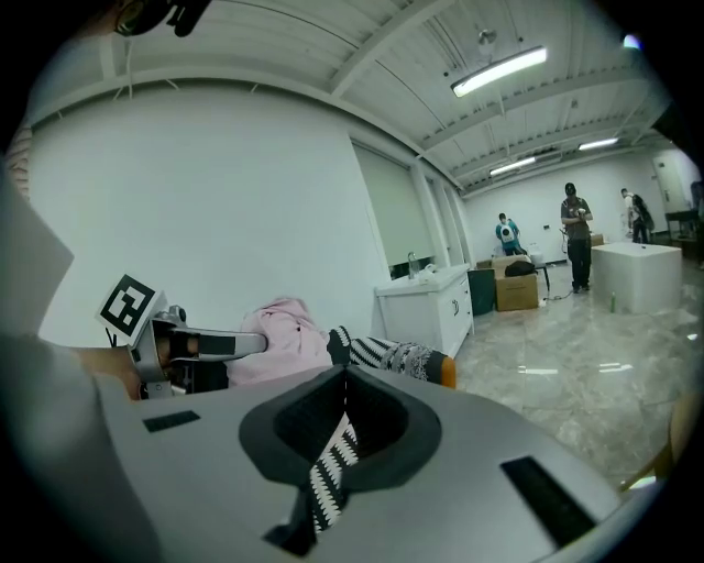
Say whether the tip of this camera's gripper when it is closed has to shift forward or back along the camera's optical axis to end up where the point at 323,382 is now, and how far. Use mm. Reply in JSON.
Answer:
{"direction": "back", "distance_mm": 21}

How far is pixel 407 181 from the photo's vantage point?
2.46 m

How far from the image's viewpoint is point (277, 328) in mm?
209

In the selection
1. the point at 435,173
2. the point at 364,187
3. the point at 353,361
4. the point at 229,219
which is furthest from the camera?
the point at 435,173

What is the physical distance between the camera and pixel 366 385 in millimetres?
86

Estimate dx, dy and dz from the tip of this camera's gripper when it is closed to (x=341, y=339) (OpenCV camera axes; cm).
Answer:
(-4.8, 28.6, 85.8)

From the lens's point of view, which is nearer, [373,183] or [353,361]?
[353,361]

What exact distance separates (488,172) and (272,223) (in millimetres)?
5478

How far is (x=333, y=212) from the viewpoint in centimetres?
114.7

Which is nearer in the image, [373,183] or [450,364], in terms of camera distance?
[450,364]

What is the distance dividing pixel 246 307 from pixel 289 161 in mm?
997

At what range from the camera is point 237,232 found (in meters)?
0.73

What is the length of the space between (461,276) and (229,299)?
178.5cm

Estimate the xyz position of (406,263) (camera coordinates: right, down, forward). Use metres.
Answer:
(0.696, -0.242, 2.009)

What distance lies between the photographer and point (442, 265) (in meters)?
2.55

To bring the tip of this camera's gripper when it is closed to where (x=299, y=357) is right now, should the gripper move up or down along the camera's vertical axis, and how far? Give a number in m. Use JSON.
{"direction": "down", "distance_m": 0.042}

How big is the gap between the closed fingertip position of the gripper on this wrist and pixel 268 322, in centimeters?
14.5

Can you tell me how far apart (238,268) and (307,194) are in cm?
66.5

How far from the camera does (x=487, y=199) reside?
146.27 inches

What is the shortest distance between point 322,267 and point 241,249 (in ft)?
1.58

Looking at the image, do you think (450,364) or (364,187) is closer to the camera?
(450,364)

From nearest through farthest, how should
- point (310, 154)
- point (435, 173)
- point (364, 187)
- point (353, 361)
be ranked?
point (353, 361) < point (310, 154) < point (364, 187) < point (435, 173)

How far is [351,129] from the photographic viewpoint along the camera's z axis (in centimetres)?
155.9

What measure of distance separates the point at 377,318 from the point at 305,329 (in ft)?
3.63

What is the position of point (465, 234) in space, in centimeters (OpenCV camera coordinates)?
(294.2, -122.8, 366.9)

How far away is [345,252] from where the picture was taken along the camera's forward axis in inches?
46.12

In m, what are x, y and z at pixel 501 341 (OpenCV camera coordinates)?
(1.489, 0.583, 1.262)
